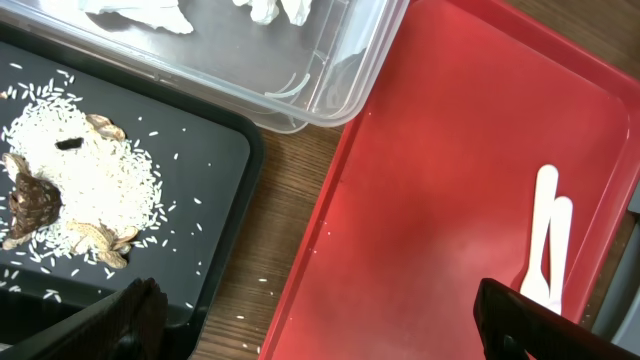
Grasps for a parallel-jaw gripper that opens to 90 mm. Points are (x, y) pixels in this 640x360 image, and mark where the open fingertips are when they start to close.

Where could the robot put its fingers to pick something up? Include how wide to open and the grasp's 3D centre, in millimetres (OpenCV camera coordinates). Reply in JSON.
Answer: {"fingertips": [[514, 237], [574, 238]], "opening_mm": 73, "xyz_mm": [223, 56, 319]}

